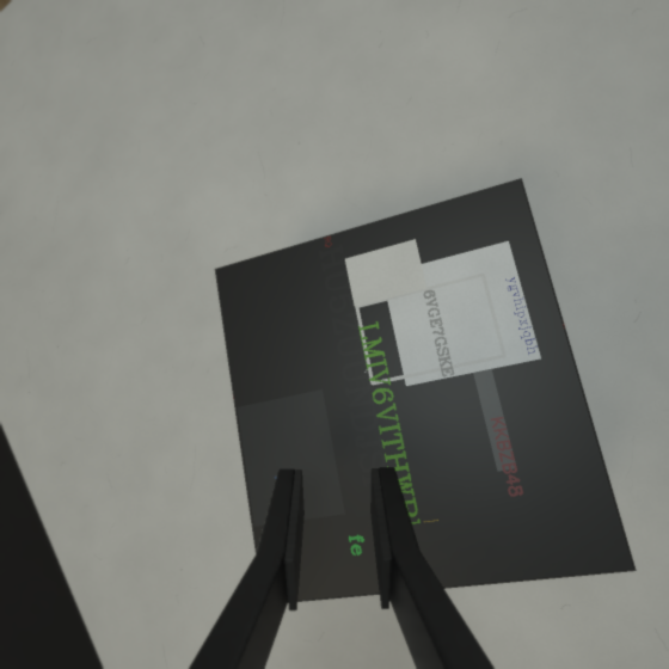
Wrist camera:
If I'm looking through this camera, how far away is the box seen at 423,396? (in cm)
about 15.6 centimetres
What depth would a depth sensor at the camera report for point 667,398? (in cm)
about 18.9 centimetres
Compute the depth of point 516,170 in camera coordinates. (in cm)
about 21.8 centimetres
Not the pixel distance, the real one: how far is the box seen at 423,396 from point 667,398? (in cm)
about 11.5 centimetres
